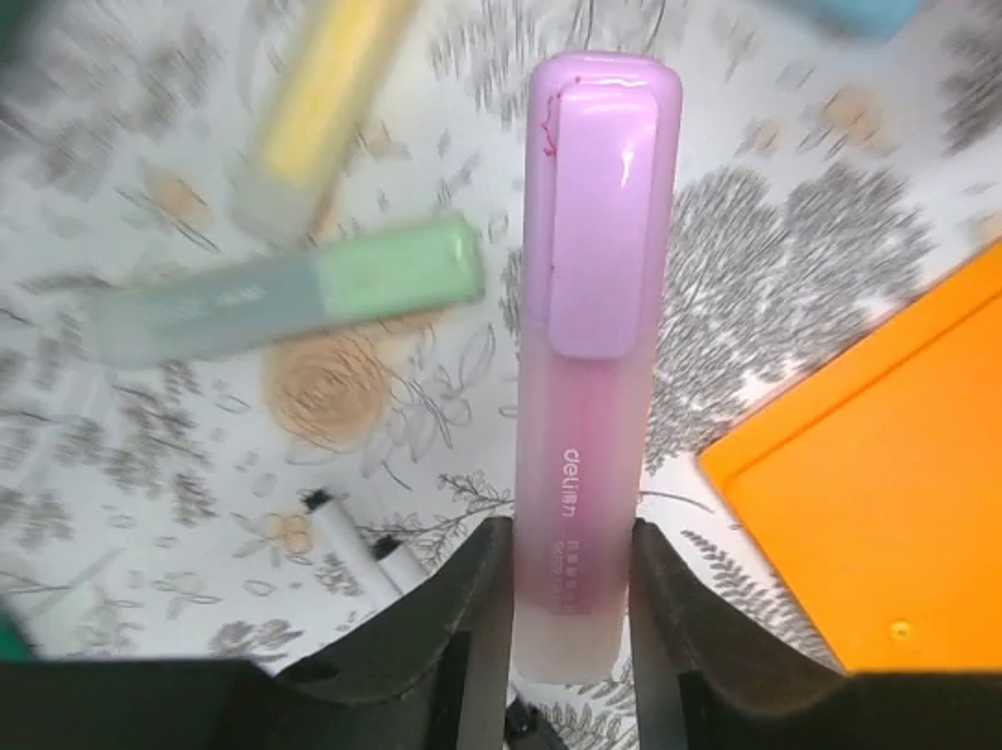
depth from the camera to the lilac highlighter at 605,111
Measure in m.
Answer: It's 0.105 m away.
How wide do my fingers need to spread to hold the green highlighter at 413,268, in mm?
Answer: Around 23 mm, I'd say.
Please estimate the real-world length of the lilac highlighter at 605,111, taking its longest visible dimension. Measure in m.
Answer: It's about 0.116 m long.
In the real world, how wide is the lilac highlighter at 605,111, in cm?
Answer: It's about 2.3 cm across.
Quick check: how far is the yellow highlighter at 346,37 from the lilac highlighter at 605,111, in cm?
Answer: It comes to 12.7 cm.
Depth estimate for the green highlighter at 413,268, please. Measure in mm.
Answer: It's roughly 204 mm from the lens.
